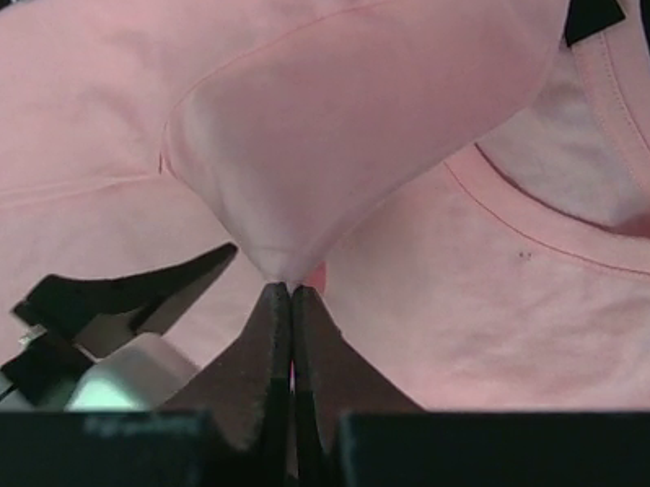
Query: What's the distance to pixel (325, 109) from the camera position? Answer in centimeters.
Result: 20.9 cm or so.
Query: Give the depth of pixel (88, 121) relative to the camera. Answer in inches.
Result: Its depth is about 14.3 in.
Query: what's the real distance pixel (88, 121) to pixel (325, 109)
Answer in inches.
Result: approx 8.2 in
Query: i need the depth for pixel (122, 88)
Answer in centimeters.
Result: It's roughly 33.7 cm from the lens.
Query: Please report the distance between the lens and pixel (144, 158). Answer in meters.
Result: It's roughly 0.356 m from the lens.
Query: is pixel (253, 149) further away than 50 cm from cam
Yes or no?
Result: no
